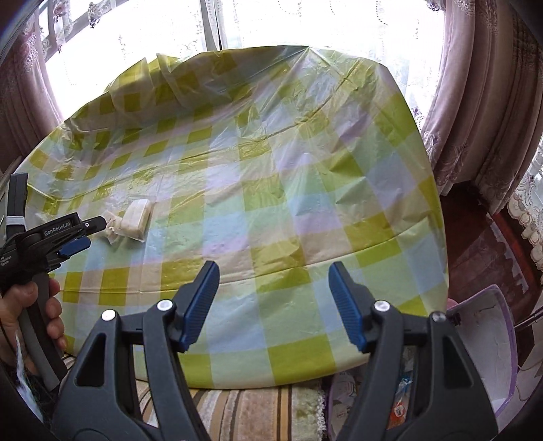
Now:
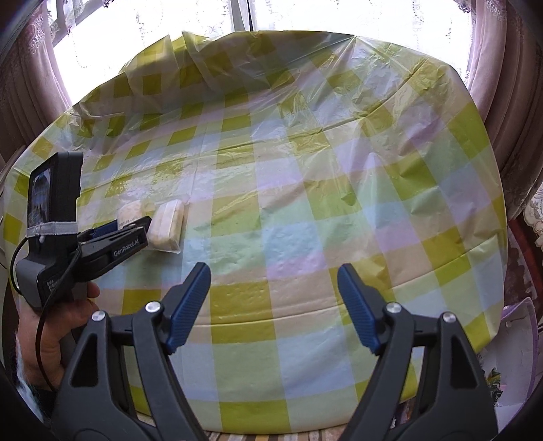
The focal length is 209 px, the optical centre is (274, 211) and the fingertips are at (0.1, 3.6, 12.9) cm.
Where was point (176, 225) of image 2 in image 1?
[143, 219]
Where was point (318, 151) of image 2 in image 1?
[259, 155]
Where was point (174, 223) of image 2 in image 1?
[143, 218]
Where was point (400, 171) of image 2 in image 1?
[330, 167]
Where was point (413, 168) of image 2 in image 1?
[342, 163]
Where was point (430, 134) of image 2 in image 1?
[358, 130]
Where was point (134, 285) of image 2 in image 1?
[112, 265]
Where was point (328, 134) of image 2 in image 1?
[271, 140]
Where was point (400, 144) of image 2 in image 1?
[332, 143]
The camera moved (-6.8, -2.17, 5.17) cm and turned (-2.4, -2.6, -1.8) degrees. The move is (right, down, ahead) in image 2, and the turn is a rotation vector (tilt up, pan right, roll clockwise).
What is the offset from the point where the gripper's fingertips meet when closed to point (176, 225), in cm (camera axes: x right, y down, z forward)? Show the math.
Match in image 1: (143, 219)
Lens distortion: too large to triangulate
Estimated depth ≈ 21.1 cm
Right of the camera ≈ -10.8 cm
Down from the camera ≈ 1.6 cm
From the fingertips = (right, down, depth) - fingertips = (-10.8, 1.6, 21.1) - (0.1, 3.6, 12.9) = (-10.9, -2.0, 8.2) cm
Between the fingers? no
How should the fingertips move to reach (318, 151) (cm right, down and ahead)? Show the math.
Match in image 1: (259, 155)
Lens distortion: small
With the camera's turn undone = (259, 155) rotated by (2.4, 2.6, 1.8) degrees = (270, 145)
Disparity in x = 270 - 318 = -48 px
Pixels from centre = 270 - 274 = -4 px
Depth = (focal length × move right - pixels from centre × move ahead) / disparity = (209 × (-6.8) - (-4) × 5.17) / (-48) = (-1421.2 - (-20.68)) / (-48) = -1400.52 / (-48) = 29.2 cm
Right of the camera ≈ 6.4 cm
Down from the camera ≈ -8.8 cm
From the fingertips = (right, down, depth) - fingertips = (6.4, -8.8, 29.2) - (0.1, 3.6, 12.9) = (6.3, -12.4, 16.3) cm
Between the fingers? no
